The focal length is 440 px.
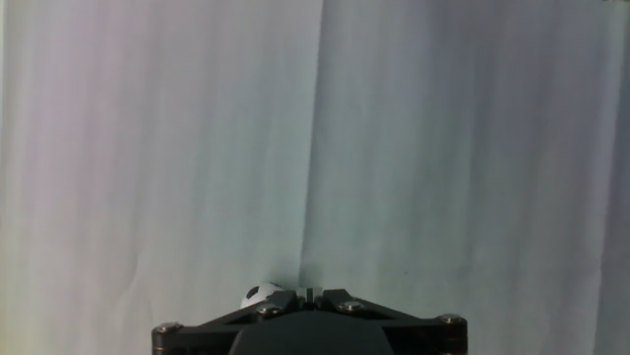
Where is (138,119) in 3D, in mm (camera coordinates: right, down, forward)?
(-126, -37, 312)

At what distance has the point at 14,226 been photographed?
0.313 metres

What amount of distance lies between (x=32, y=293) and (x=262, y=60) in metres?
0.231

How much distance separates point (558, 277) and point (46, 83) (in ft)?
1.284

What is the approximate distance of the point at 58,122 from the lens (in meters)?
0.310

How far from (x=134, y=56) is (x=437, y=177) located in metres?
0.230

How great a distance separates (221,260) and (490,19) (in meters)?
0.257

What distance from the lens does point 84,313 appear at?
31.8 centimetres

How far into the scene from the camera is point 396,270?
1.065 feet

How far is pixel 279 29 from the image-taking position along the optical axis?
0.312m

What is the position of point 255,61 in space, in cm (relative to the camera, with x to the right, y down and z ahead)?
(-4.4, -7.8, 31.3)

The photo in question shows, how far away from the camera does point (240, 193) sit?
0.317 m

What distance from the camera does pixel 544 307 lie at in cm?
33.1

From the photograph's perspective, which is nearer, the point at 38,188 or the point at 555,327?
the point at 38,188

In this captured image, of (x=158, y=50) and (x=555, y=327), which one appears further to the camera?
(x=555, y=327)

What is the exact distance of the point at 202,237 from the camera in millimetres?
318

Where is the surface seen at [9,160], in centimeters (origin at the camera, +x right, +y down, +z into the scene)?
(-21.5, -0.9, 31.0)

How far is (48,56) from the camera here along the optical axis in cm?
30.8

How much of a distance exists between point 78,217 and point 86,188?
2.1cm

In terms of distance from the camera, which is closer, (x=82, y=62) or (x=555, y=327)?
(x=82, y=62)

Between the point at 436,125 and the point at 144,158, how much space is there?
8.22 inches
